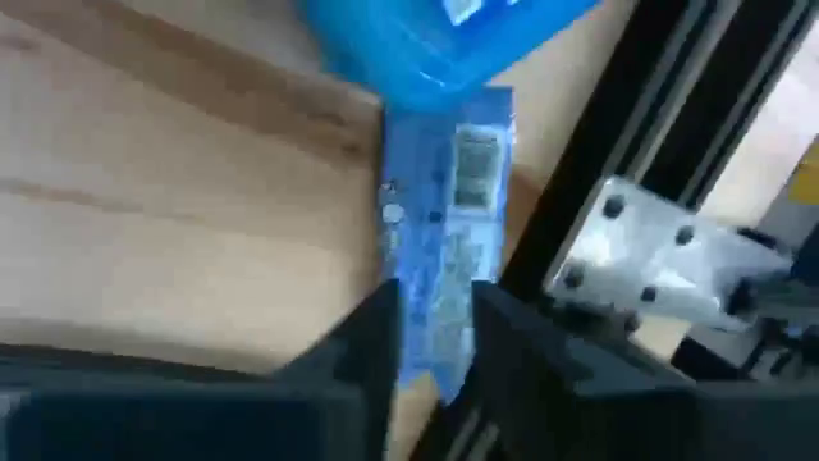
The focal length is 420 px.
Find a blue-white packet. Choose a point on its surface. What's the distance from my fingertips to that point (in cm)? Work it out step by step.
Where the fingertips would meet: at (449, 302), depth ≈ 10.9 cm
Blue-white packet: at (448, 147), depth ≈ 12.2 cm
Ahead = object depth − fingertip depth = 12.2 − 10.9 = 1.3 cm
Right of the fingertips ≈ 0.1 cm
Down from the fingertips ≈ -4.3 cm
Distance = √(ahead² + right² + down²) = √(1.3² + 0.1² + (-4.3)²) = 4.5 cm
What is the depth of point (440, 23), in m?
0.08
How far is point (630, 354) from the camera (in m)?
0.14
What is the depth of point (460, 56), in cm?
8.6
